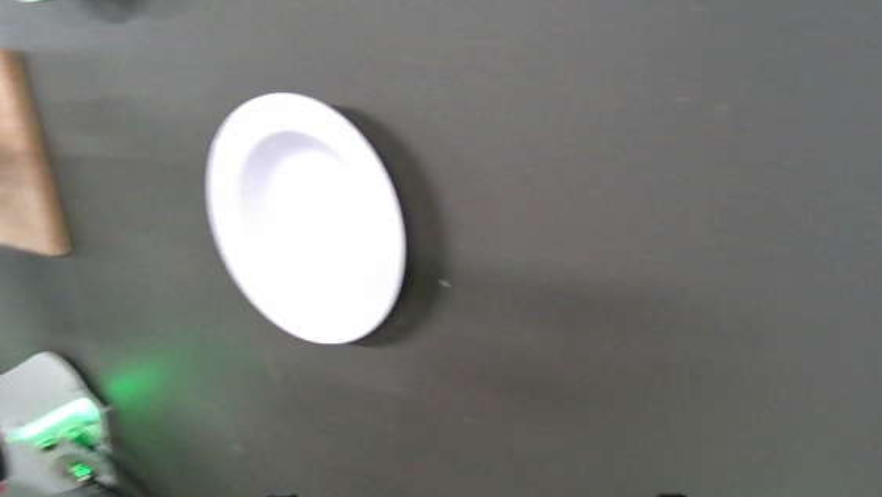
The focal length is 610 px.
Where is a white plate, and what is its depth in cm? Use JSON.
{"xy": [301, 198], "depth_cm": 54.3}
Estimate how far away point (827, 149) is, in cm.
35.9
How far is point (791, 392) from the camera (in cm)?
41.5
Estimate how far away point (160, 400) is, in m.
0.773
